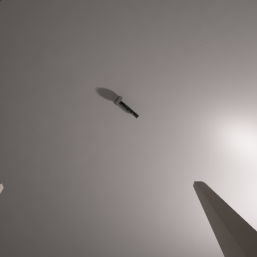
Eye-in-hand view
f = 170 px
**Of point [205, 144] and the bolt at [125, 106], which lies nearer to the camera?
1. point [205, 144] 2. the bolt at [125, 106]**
2. the bolt at [125, 106]

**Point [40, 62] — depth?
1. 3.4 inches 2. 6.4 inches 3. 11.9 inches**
3. 11.9 inches

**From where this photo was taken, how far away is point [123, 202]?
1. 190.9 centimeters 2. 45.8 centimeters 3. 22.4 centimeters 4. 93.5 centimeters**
2. 45.8 centimeters

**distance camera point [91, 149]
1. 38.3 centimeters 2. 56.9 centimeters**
1. 38.3 centimeters

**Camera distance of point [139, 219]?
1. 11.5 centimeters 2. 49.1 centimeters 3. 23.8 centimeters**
2. 49.1 centimeters

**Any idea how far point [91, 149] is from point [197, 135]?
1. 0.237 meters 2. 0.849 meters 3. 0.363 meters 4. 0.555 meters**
1. 0.237 meters

